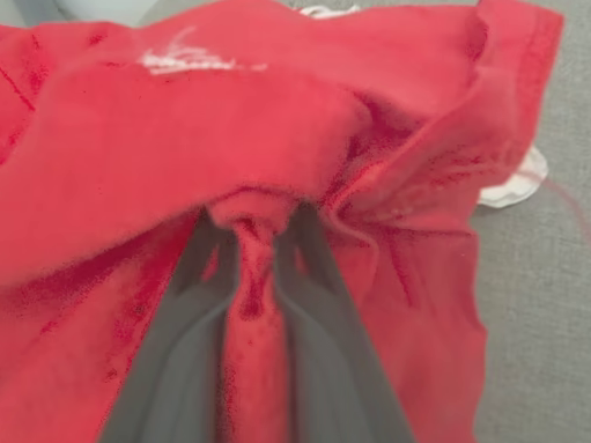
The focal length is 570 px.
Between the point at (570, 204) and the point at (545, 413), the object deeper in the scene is the point at (570, 204).
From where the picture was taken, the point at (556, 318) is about 21.7 cm away.
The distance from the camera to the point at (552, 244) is 23.2 cm.
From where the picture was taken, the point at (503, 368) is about 21.0 cm away.
